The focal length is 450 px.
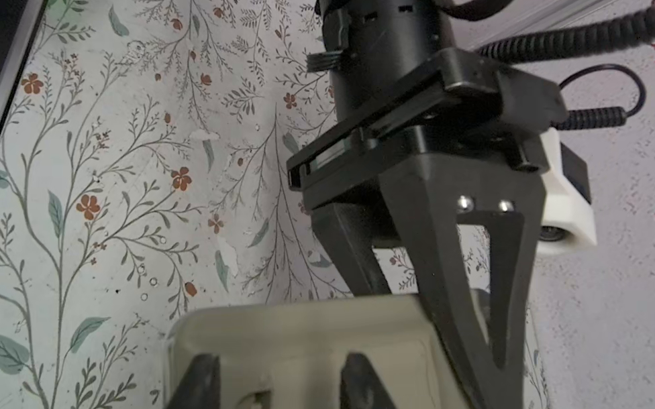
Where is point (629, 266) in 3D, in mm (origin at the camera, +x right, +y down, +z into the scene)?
(413, 72, 695)

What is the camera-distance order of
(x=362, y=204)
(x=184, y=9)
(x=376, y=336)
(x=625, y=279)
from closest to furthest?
(x=376, y=336)
(x=362, y=204)
(x=184, y=9)
(x=625, y=279)

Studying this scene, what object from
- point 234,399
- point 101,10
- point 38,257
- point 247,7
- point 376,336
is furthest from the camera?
point 247,7

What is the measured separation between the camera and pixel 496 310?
0.567 feet

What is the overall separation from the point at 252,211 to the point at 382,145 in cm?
26.7

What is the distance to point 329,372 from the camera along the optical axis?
0.423 feet

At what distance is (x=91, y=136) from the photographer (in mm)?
320

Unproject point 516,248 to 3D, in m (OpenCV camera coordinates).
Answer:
(0.067, 0.013, 0.175)

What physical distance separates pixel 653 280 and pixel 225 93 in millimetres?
616

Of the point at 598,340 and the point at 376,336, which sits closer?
the point at 376,336

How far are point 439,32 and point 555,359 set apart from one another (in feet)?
2.20

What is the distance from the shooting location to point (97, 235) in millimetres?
310

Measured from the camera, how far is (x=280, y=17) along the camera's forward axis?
0.50 meters

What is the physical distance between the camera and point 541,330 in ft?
2.44

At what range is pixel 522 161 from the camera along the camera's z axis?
17.3 cm

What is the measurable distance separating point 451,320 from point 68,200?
0.26 m

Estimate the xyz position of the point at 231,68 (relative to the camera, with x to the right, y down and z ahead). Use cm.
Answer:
(-9.8, -12.9, 43.3)

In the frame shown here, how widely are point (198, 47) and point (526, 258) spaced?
342mm

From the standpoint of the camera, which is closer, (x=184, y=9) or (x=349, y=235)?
(x=349, y=235)

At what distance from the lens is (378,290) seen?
0.605ft

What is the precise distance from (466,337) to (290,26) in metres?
0.43

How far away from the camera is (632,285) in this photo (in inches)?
27.14

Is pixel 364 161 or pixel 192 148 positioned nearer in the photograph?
pixel 364 161
